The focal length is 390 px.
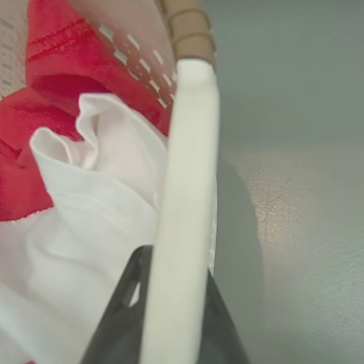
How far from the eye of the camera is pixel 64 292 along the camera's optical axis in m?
0.122

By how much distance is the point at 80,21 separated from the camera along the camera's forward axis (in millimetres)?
156

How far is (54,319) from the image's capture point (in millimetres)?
115

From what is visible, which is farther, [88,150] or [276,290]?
[276,290]

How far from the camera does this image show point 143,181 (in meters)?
0.124

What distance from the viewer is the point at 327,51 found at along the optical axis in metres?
0.218

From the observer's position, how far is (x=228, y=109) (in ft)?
0.732

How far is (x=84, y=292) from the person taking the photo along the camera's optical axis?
0.396 feet

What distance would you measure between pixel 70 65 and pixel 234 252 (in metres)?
0.120

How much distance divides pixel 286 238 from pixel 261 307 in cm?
3.8

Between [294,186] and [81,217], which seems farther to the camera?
[294,186]

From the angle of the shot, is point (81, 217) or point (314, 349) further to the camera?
point (314, 349)

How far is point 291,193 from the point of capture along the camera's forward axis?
0.204m

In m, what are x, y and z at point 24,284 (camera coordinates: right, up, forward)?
(-0.052, -0.034, 0.124)

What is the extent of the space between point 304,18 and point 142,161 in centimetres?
15.5

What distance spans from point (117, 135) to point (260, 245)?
107 millimetres

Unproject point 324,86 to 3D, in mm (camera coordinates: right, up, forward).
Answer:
(77, 51, 214)
